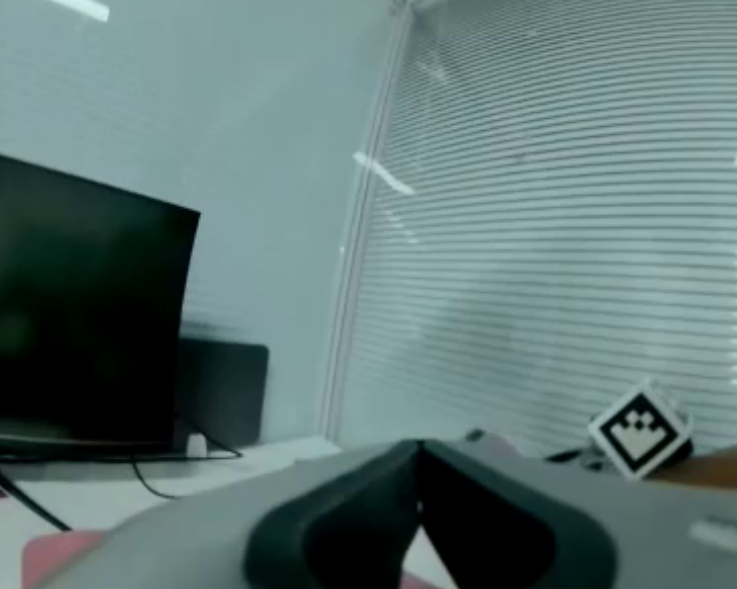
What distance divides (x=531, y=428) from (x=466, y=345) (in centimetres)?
22.8

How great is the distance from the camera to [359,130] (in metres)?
0.959

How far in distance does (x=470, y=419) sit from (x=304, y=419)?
50.2 centimetres

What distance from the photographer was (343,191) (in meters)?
0.937

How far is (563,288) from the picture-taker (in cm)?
54.1

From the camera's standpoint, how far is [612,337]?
46.4 cm

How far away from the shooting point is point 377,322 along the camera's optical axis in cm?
85.7

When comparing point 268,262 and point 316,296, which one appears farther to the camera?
point 316,296

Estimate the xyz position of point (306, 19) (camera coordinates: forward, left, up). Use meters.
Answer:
(0.759, 0.214, 0.853)

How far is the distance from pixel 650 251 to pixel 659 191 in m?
0.131

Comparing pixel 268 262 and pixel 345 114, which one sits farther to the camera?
pixel 345 114

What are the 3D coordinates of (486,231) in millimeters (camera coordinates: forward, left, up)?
(678, -278, 150)

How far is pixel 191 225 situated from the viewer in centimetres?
46.8

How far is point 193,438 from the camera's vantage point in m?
0.600

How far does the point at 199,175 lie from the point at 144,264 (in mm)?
315

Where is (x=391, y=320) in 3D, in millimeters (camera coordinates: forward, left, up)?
(823, -63, -72)

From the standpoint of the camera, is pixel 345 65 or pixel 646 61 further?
pixel 345 65

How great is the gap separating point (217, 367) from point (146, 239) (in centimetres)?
32.6

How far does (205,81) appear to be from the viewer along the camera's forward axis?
1.997 ft

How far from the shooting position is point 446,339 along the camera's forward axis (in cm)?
70.4

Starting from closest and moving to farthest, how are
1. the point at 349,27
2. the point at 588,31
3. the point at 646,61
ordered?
1. the point at 646,61
2. the point at 588,31
3. the point at 349,27

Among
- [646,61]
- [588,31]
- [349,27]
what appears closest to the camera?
[646,61]

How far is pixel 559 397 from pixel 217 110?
39.03 inches
